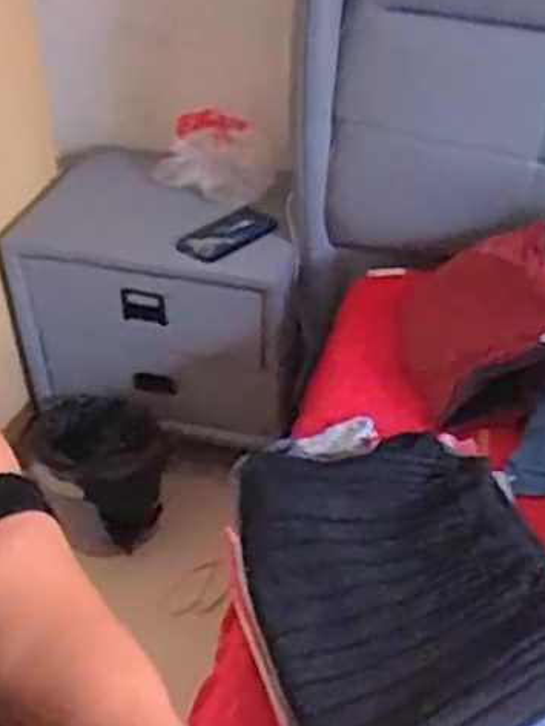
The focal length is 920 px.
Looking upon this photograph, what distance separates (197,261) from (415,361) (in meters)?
0.41

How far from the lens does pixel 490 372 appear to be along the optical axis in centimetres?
120.2

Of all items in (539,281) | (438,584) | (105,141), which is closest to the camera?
(438,584)

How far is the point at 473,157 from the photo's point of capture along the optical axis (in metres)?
1.32

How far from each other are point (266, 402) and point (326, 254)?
26.4 centimetres

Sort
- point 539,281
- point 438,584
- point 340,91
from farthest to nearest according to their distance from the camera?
point 340,91, point 539,281, point 438,584

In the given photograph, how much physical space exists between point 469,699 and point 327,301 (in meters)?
0.82

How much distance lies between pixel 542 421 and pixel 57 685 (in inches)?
36.39

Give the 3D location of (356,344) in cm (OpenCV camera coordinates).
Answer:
(12.7, -2.7, 138.0)

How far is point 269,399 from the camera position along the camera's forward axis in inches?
60.35

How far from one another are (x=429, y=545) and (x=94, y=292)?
0.81 meters

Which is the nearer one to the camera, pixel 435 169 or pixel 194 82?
pixel 435 169

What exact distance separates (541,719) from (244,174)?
100.8cm

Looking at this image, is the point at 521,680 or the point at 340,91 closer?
the point at 521,680

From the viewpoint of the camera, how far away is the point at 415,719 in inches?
30.45

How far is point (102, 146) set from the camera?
1.64 meters

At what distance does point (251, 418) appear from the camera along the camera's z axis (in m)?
1.55

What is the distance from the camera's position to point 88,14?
1.55m

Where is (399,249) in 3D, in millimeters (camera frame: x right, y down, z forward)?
(201, -177, 1452)

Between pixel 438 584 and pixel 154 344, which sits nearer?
pixel 438 584

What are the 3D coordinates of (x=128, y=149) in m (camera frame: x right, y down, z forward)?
(-0.238, -0.355, 1.621)

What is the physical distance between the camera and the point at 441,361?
1.27 metres

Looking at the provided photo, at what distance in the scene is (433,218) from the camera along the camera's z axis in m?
1.42
